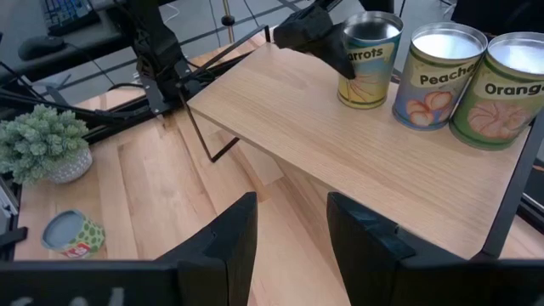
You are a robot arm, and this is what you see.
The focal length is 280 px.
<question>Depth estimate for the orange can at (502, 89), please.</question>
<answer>About 246mm from the camera.</answer>
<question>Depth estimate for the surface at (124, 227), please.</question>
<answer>About 473mm from the camera.</answer>
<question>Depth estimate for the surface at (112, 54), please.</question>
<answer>About 860mm from the camera.</answer>
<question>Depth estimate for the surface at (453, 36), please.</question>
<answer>About 280mm from the camera.</answer>
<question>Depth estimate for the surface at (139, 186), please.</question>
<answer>About 525mm from the camera.</answer>
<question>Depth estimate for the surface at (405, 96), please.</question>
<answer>About 311mm from the camera.</answer>
